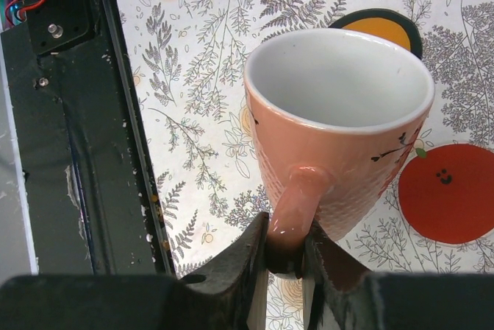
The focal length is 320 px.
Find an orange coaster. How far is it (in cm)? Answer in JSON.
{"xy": [456, 183], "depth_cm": 24.9}
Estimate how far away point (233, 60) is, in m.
0.299
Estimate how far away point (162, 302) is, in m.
0.032
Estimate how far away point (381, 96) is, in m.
0.160
